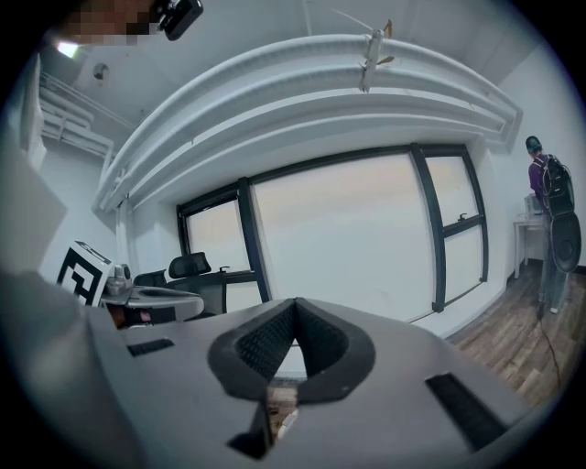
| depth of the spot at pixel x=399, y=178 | 1057 mm |
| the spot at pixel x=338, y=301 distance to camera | 1134 mm |
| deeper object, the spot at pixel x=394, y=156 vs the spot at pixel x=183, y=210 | the spot at pixel x=183, y=210 |
